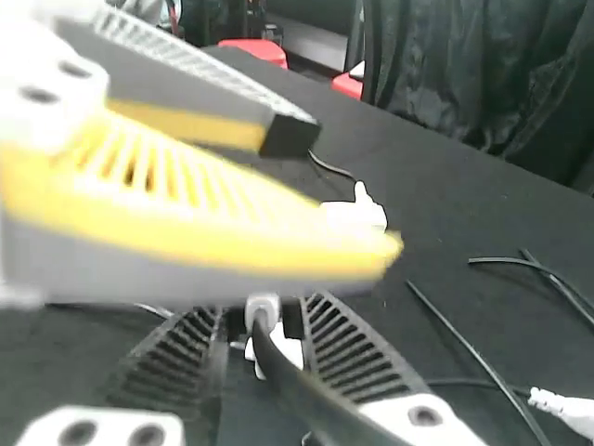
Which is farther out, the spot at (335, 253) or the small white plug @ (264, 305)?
the small white plug @ (264, 305)
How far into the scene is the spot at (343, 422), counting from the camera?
7 cm
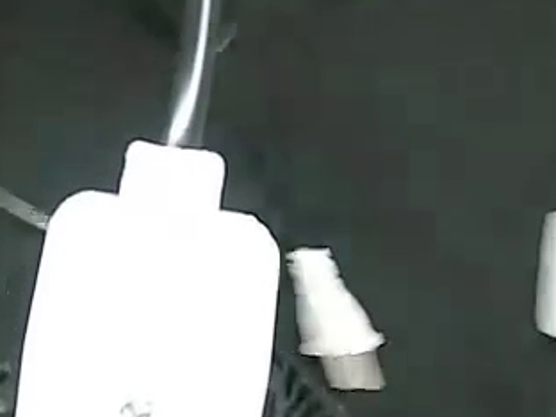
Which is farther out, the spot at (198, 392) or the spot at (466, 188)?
the spot at (466, 188)
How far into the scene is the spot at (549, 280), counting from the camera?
35 cm
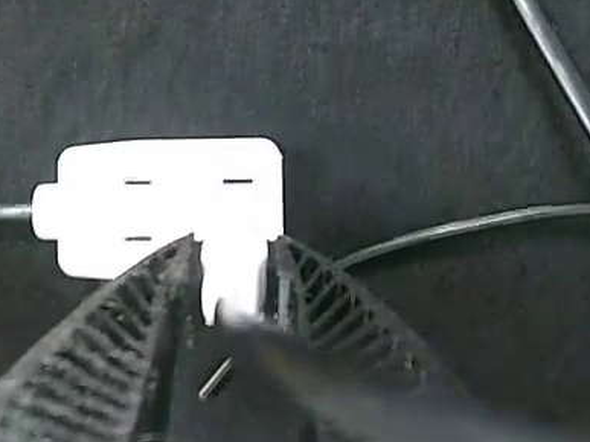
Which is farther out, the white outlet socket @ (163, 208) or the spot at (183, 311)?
the white outlet socket @ (163, 208)
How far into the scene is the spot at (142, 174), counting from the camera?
15 cm
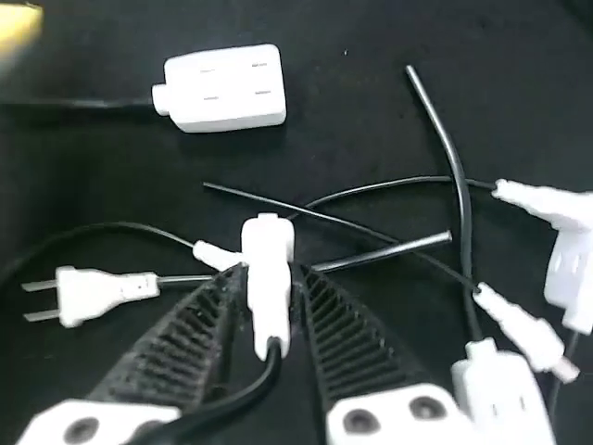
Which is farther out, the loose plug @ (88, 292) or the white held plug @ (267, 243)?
the loose plug
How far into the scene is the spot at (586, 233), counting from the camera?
18 cm
